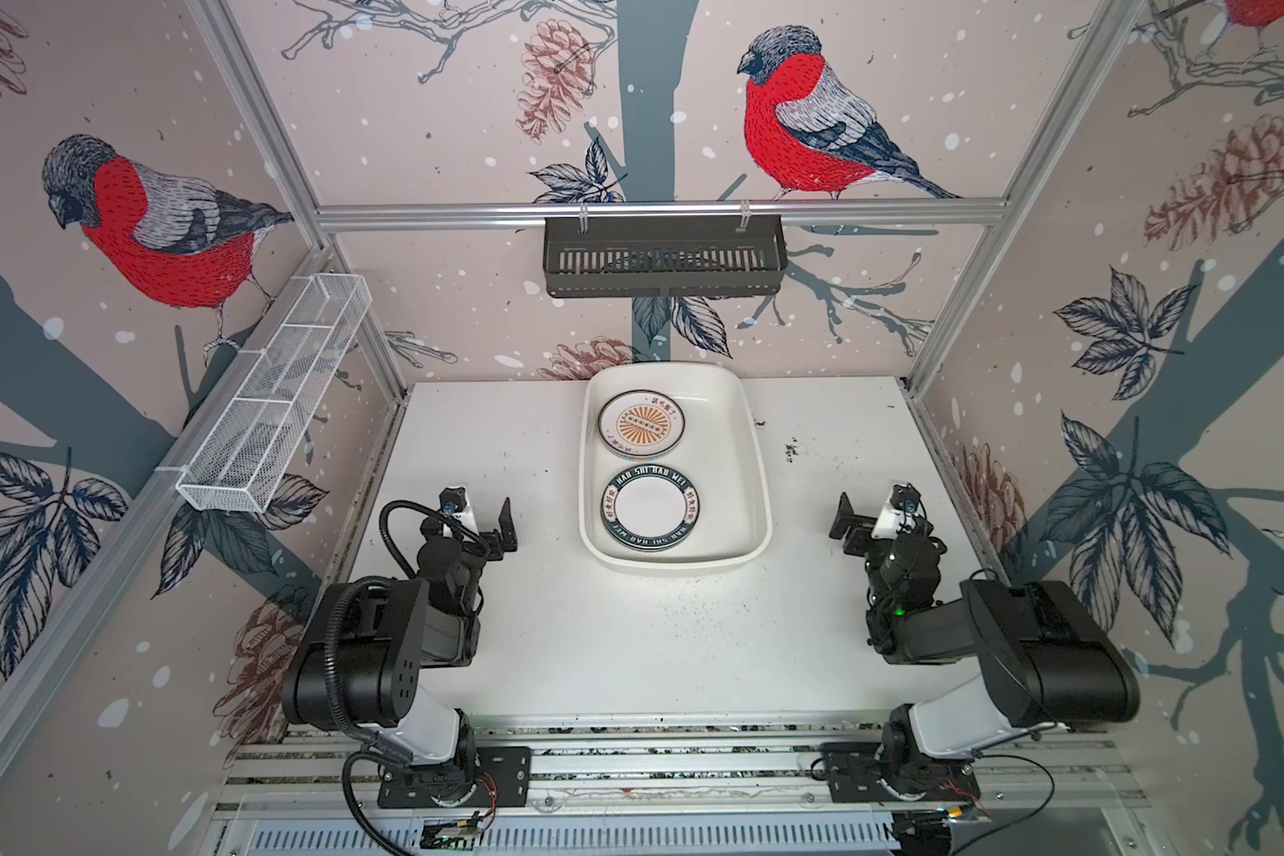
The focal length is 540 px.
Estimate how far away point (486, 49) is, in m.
0.792
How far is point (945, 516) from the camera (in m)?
1.027
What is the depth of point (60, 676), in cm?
50.6
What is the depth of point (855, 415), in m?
1.186
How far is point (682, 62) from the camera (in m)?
0.802
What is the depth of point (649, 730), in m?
0.813
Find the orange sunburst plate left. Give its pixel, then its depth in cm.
(635, 425), 113.3 cm
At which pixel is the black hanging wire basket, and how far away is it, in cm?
(583, 257), 95.6 cm
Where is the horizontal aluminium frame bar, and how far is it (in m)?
(658, 214), 0.927 m
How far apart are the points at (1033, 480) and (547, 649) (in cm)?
88.2
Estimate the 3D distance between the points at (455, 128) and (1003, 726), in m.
1.047
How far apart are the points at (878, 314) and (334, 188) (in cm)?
106.1
